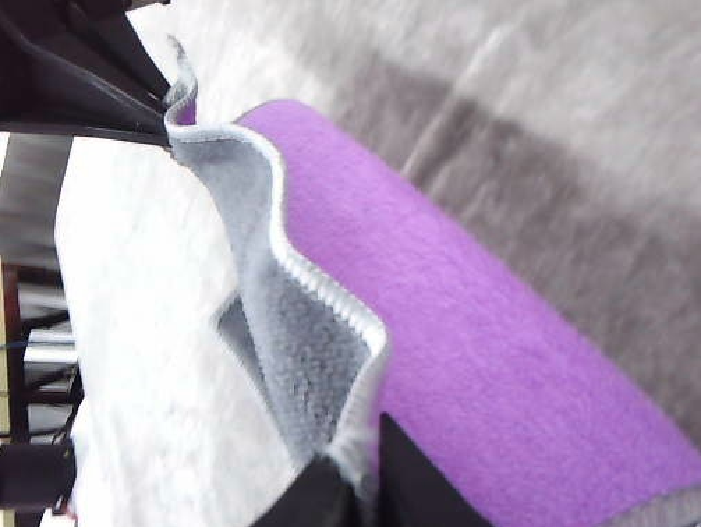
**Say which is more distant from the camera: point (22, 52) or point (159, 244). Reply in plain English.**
It's point (159, 244).

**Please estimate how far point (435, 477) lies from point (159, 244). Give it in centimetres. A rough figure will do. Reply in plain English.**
It's about 41 cm.

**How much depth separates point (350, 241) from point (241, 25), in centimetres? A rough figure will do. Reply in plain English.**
Point (241, 25) sits 24 cm further back.

